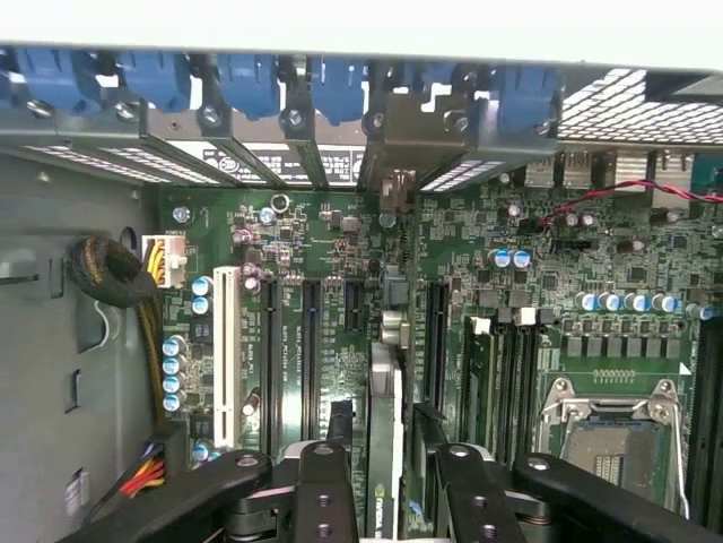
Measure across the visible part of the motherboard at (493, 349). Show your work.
Actual span ~ 27.2 cm
Edge pixels: (164, 370), (698, 336)
Span in pixels = sqrt((698 - 164)**2 + (370 - 336)**2) = 535 px
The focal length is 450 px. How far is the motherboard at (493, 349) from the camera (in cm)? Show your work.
Depth = focal length * actual span / span in pixels = 450 * 27.2 / 535 = 22.9 cm
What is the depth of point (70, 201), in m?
0.157
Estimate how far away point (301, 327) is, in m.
0.222
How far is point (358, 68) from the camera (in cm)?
9.6
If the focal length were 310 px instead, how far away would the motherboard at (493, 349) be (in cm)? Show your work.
Depth = focal length * actual span / span in pixels = 310 * 27.2 / 535 = 15.8 cm
